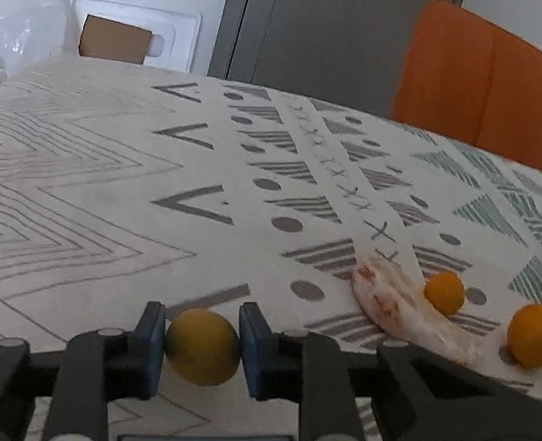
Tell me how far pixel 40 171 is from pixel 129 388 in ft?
0.592

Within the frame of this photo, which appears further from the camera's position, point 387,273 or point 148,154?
point 148,154

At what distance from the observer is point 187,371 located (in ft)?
0.418

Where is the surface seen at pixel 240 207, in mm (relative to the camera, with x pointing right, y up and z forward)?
(-18, 7, 259)

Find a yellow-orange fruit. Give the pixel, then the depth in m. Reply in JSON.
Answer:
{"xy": [202, 348], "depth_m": 0.126}

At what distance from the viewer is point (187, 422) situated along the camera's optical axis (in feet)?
0.481

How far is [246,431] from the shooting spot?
0.153 m

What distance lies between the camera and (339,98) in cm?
170.5

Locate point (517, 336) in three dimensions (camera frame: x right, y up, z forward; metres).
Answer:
(0.140, -0.065, 0.223)

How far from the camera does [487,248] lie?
31.4 centimetres

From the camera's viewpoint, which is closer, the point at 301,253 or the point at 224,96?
the point at 301,253

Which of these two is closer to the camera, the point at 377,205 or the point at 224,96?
the point at 377,205

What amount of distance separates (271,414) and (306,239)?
0.111 meters

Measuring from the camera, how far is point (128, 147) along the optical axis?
279 millimetres

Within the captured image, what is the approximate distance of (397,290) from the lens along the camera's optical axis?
0.218 metres

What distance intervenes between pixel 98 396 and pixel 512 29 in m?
1.610

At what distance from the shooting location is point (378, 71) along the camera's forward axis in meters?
1.660

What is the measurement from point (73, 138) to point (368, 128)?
0.283m
